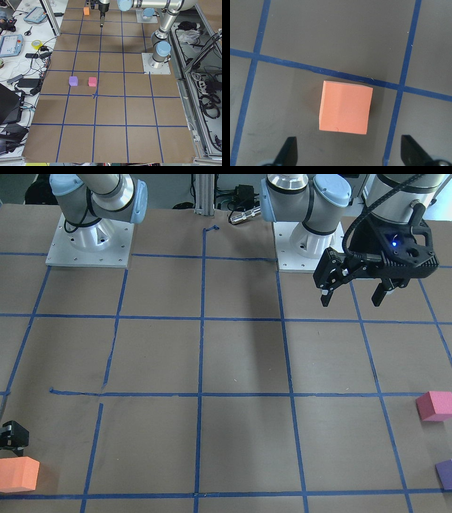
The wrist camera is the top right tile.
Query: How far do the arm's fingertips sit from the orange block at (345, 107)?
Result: From the end effector fingertips to the orange block at (345, 107) it is 2.2 inches.
